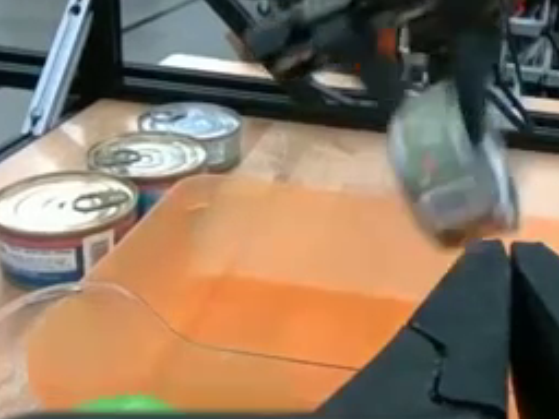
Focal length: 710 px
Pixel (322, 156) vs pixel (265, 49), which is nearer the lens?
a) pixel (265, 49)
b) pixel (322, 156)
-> a
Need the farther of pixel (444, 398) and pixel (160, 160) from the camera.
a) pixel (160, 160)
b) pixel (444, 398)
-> a
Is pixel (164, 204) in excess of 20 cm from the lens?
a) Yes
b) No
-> a
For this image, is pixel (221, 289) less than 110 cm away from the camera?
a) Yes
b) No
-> a
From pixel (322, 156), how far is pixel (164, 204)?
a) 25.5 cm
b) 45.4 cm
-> a
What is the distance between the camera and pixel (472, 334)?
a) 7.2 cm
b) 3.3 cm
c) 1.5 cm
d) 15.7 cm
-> a
